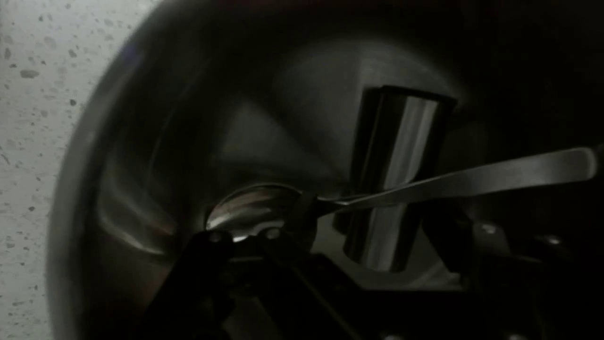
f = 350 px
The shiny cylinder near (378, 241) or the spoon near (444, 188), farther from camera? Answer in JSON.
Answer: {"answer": "shiny cylinder"}
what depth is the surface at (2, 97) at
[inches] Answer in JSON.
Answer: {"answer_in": 6.2}
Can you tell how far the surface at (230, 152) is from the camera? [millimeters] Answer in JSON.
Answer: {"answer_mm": 169}
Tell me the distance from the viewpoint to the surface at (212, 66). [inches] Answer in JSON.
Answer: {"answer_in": 6.2}
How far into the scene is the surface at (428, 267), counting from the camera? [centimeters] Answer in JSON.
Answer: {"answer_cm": 18.9}
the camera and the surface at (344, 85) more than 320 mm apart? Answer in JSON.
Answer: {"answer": false}
